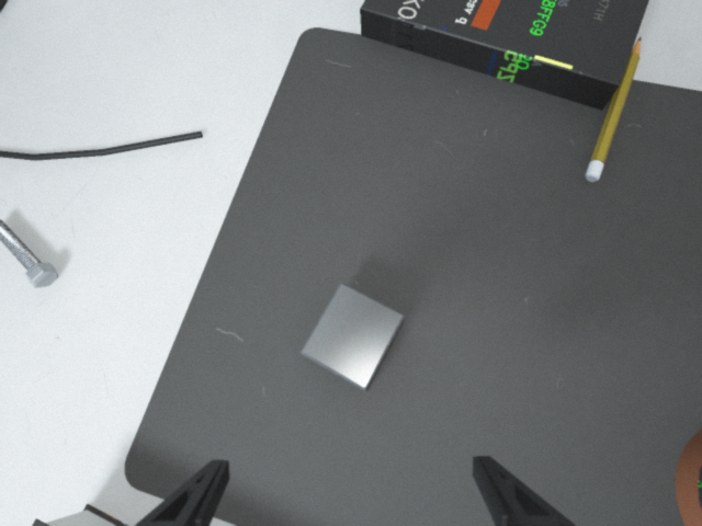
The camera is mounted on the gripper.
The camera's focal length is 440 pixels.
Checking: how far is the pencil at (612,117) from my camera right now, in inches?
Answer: Approximately 9.8 inches
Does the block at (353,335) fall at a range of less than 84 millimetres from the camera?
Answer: No
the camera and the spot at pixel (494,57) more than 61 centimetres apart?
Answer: No
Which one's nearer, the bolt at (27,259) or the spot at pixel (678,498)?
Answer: The spot at pixel (678,498)
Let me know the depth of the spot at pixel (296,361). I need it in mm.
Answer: Approximately 222 millimetres
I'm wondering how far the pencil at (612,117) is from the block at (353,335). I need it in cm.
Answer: Approximately 19.3 centimetres
